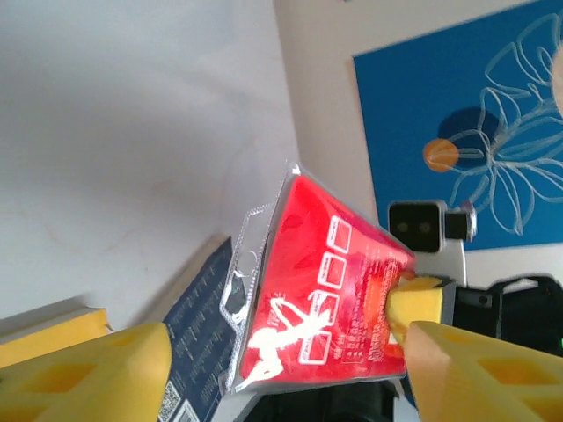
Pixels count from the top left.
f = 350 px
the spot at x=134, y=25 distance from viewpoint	32.1 centimetres
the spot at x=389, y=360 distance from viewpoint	19.7 centimetres
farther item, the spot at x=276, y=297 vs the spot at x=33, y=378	the spot at x=276, y=297
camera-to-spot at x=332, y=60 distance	70.4 centimetres
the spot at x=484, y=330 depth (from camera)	23.7 centimetres
